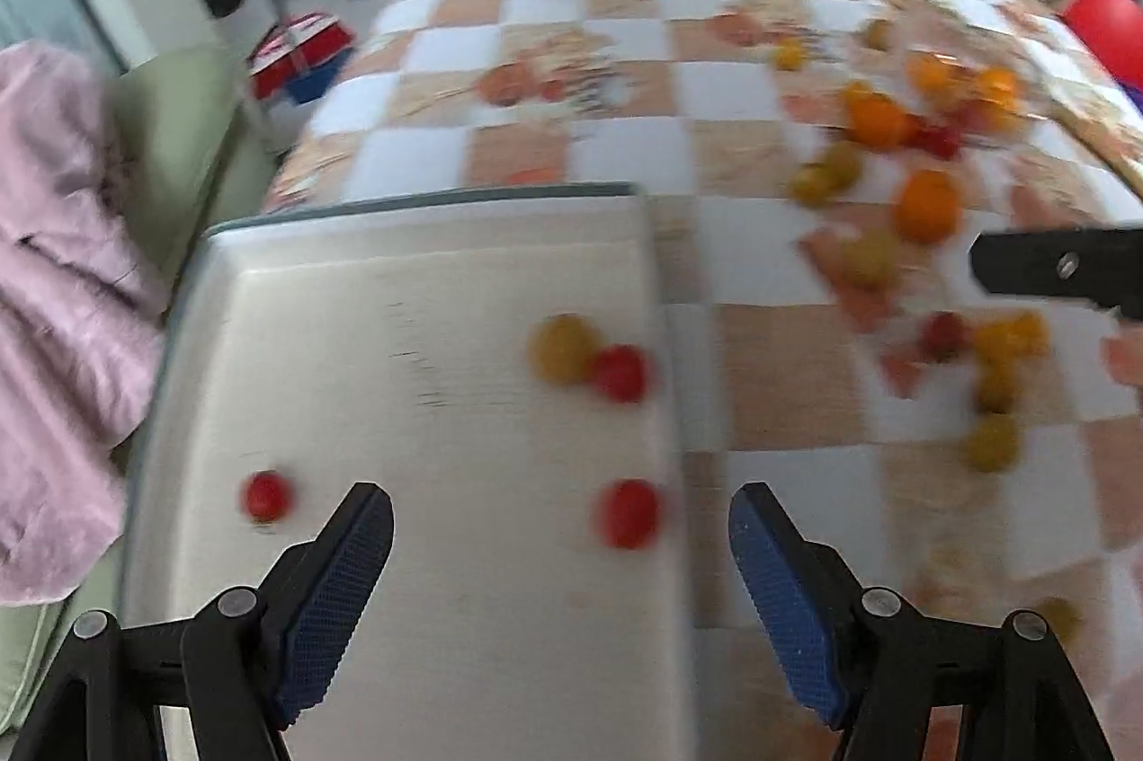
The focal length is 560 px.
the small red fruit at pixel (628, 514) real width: 2 cm.
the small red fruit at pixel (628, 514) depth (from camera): 18 cm.
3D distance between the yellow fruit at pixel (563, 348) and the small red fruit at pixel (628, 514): 6 cm.
